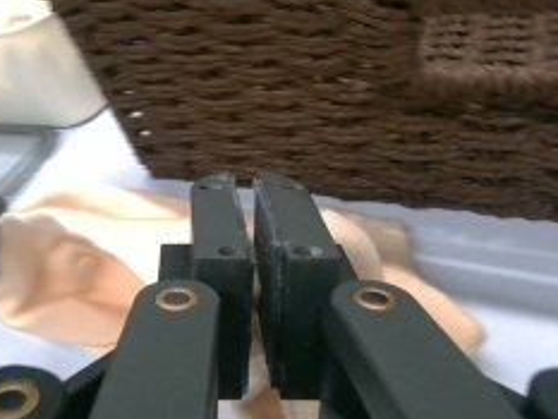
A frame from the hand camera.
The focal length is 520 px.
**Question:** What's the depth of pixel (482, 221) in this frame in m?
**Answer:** 0.207

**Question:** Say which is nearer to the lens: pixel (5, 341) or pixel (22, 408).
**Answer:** pixel (22, 408)

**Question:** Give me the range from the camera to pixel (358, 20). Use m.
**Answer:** 0.160

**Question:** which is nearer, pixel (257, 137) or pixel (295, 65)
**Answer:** pixel (295, 65)

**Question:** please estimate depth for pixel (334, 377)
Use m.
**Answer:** 0.075

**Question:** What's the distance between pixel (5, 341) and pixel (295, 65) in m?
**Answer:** 0.165

